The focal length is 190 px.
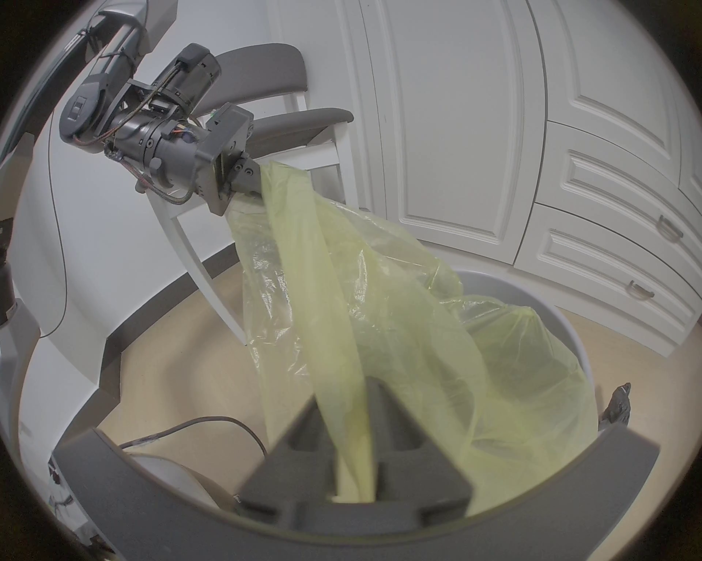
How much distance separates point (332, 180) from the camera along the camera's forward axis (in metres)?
0.639

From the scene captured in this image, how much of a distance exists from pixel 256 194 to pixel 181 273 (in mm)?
797

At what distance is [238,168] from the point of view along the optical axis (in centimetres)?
13.1

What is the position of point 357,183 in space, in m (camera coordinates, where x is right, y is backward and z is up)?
(0.022, -0.587, 0.325)

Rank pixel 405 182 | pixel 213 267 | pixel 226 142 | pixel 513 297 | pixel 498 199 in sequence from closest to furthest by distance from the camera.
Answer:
pixel 226 142, pixel 513 297, pixel 498 199, pixel 405 182, pixel 213 267

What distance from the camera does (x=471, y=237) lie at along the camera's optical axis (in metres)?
0.454

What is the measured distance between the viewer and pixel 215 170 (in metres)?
0.100

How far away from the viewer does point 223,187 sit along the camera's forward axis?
0.429 ft

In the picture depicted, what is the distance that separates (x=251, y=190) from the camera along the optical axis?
0.454 feet

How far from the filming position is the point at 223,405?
1.062 ft

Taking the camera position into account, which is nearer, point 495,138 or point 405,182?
point 495,138

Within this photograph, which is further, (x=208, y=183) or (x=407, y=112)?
(x=407, y=112)

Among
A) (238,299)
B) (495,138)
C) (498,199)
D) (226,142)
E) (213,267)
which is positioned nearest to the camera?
(226,142)

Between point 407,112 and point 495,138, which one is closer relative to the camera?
point 495,138

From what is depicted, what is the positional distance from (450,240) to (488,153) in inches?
10.00

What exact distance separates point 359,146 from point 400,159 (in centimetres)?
13.8

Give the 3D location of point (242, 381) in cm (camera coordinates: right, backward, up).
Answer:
(-25.1, -37.0, -23.1)

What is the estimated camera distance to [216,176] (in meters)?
0.108

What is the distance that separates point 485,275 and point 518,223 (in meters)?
0.320

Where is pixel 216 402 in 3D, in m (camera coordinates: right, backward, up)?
(-0.306, -0.327, -0.276)

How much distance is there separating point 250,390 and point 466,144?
73.5cm

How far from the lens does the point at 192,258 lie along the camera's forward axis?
0.289 m

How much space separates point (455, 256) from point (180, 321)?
38.92 inches
